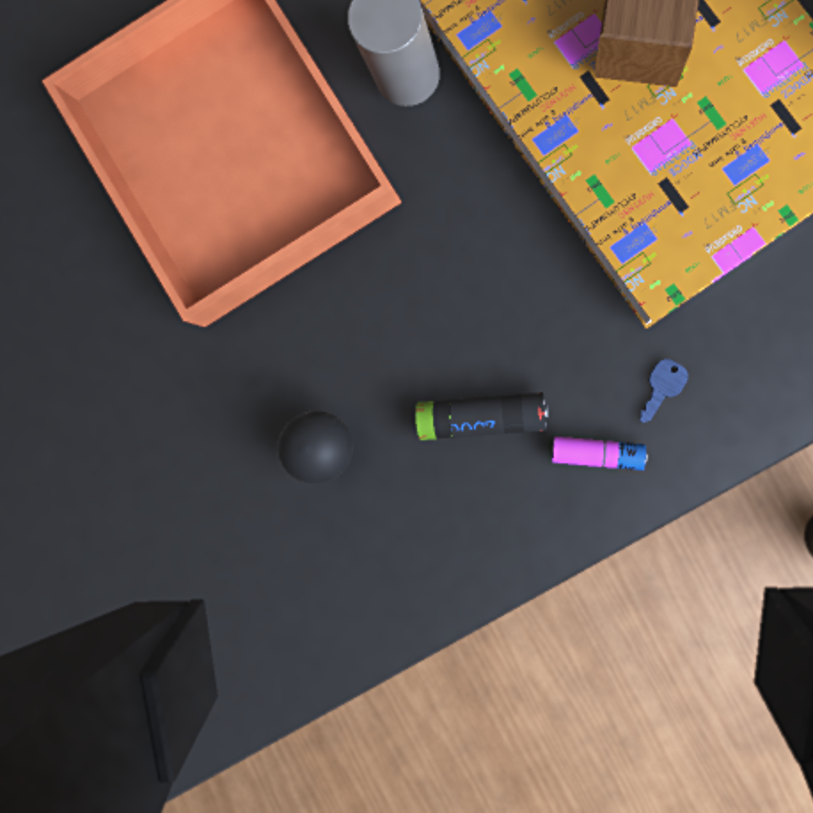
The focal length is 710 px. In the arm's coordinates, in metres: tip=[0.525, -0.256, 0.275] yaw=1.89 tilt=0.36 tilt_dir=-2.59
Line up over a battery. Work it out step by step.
Battery: at (599, 453)
Where the gripper would land: (530, 481)
Error right in the image: about 0.038 m
Error up in the image: about 0.016 m
Image right, in the arm's axes = (cos(yaw), sin(yaw)) = (cos(1.89), sin(1.89)) = (-0.314, 0.949)
Image up, in the arm's axes = (-sin(yaw), cos(yaw)) = (-0.949, -0.314)
Move = error right * image right + error up * image up = 0.038 * (-0.314, 0.949) + 0.016 * (-0.949, -0.314) = (-0.027, 0.031) m
New position = tip + move = (0.525, -0.256) + (-0.027, 0.031) = (0.498, -0.225) m
Distance to move = sqrt((-0.027)^2 + 0.031^2) = 0.041 m
Lined up before the move (within 0.02 m)? 0.041 >= 0.02, so no
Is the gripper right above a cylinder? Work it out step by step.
Cylinder: at (394, 41)
Where the gripper would land: (530, 481)
Error right in the image: about -0.063 m
Error up in the image: about 0.224 m
Image right, in the arm's axes = (cos(yaw), sin(yaw)) = (cos(1.89), sin(1.89)) = (-0.314, 0.949)
Image up, in the arm's axes = (-sin(yaw), cos(yaw)) = (-0.949, -0.314)
Move = error right * image right + error up * image up = -0.063 * (-0.314, 0.949) + 0.224 * (-0.949, -0.314) = (-0.193, -0.130) m
New position = tip + move = (0.525, -0.256) + (-0.193, -0.130) = (0.332, -0.386) m
Distance to move = sqrt((-0.193)^2 + (-0.130)^2) = 0.233 m
Lined up (within 0.02 m)? 0.233 >= 0.02, so no
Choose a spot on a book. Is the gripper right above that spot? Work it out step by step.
Book: at (661, 146)
Where the gripper would land: (530, 481)
Error right in the image: about 0.074 m
Error up in the image: about 0.179 m
Image right, in the arm's axes = (cos(yaw), sin(yaw)) = (cos(1.89), sin(1.89)) = (-0.314, 0.949)
Image up, in the arm's axes = (-sin(yaw), cos(yaw)) = (-0.949, -0.314)
Move = error right * image right + error up * image up = 0.074 * (-0.314, 0.949) + 0.179 * (-0.949, -0.314) = (-0.193, 0.014) m
New position = tip + move = (0.525, -0.256) + (-0.193, 0.014) = (0.332, -0.242) m
Distance to move = sqrt((-0.193)^2 + 0.014^2) = 0.194 m
Lined up (within 0.02 m)? 0.194 >= 0.02, so no
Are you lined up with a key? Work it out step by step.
Key: at (664, 386)
Where the gripper would land: (530, 481)
Error right in the image: about 0.075 m
Error up in the image: about 0.052 m
Image right, in the arm's axes = (cos(yaw), sin(yaw)) = (cos(1.89), sin(1.89)) = (-0.314, 0.949)
Image up, in the arm's axes = (-sin(yaw), cos(yaw)) = (-0.949, -0.314)
Move = error right * image right + error up * image up = 0.075 * (-0.314, 0.949) + 0.052 * (-0.949, -0.314) = (-0.073, 0.055) m
New position = tip + move = (0.525, -0.256) + (-0.073, 0.055) = (0.452, -0.201) m
Distance to move = sqrt((-0.073)^2 + 0.055^2) = 0.091 m
Lined up (within 0.02 m)? 0.091 >= 0.02, so no
